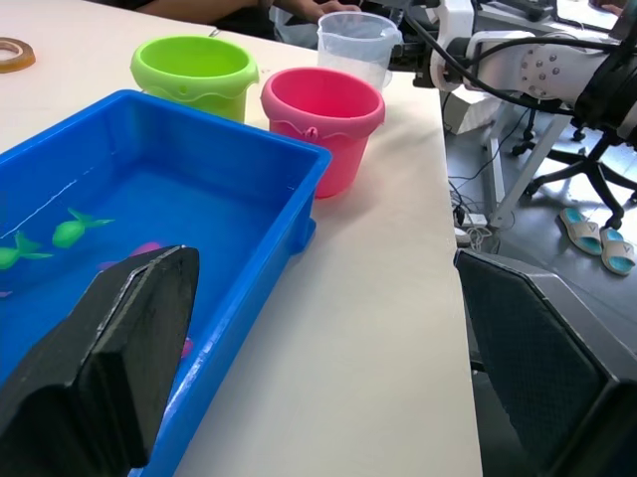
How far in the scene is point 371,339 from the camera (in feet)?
0.94

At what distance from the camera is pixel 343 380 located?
259 mm

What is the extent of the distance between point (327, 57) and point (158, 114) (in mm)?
228

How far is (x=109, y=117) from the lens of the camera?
0.32 m

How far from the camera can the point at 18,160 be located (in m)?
0.26

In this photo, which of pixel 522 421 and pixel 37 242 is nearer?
pixel 522 421

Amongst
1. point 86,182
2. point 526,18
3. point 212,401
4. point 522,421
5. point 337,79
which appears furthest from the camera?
point 526,18

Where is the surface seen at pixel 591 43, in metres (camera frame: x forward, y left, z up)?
(0.340, -0.240, 0.172)

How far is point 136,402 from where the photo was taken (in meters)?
0.06

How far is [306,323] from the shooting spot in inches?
11.26

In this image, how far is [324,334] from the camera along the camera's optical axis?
11.12 inches

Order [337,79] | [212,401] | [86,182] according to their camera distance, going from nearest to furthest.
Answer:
[212,401]
[86,182]
[337,79]

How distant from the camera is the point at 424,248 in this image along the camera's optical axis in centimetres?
36.9

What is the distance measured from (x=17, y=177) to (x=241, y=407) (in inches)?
8.37

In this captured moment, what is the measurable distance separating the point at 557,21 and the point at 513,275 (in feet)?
4.14

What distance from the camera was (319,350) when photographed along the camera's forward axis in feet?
0.89

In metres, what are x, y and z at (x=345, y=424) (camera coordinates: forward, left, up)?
(0.238, -0.017, -0.113)

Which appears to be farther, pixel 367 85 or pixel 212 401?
pixel 367 85

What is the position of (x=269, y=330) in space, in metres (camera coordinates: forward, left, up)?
(0.276, 0.035, -0.064)

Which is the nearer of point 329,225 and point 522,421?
point 522,421

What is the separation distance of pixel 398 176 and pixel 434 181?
0.137 feet

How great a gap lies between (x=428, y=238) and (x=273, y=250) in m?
0.20

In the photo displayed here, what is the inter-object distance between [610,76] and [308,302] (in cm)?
32.1
